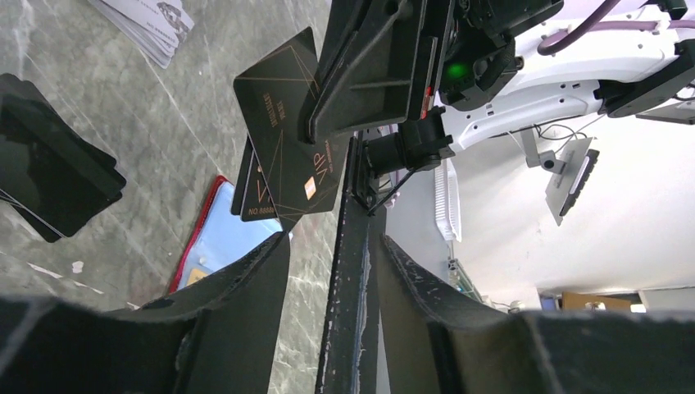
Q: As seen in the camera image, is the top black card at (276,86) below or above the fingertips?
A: Above.
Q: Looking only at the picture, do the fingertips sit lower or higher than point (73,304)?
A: Higher.
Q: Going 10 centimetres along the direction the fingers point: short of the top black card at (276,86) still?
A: Nope.
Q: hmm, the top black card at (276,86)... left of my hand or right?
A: Left.
